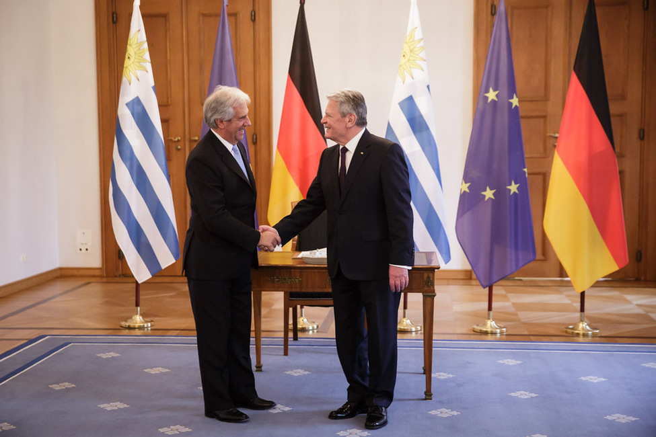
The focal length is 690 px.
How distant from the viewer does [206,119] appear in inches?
127

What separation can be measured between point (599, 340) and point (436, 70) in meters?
3.30

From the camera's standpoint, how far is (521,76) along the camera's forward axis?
6848 millimetres

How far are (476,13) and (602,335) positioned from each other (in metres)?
3.50

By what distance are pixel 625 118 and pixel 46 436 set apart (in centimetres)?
595

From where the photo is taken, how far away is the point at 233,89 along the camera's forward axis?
10.7 feet

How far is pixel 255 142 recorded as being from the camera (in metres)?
7.08

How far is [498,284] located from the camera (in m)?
6.77

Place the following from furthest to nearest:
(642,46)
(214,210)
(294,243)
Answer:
(642,46) → (294,243) → (214,210)

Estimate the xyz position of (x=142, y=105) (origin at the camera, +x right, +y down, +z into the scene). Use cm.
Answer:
(-139, -85, 518)

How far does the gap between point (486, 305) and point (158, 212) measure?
9.14 feet

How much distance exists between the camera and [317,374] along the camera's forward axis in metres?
3.99

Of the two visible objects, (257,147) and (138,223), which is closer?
(138,223)

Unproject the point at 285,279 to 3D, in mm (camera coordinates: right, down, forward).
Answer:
(-229, 329, 3727)

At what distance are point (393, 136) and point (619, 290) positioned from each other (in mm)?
2962

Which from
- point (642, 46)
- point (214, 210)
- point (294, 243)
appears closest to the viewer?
point (214, 210)

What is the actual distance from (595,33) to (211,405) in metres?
3.62

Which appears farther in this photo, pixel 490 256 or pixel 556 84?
pixel 556 84

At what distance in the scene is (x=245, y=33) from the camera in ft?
23.0

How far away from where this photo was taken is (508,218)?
4863 mm

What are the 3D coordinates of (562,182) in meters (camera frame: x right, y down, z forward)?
(1.67, -0.26, 4.91)

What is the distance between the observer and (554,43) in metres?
6.80
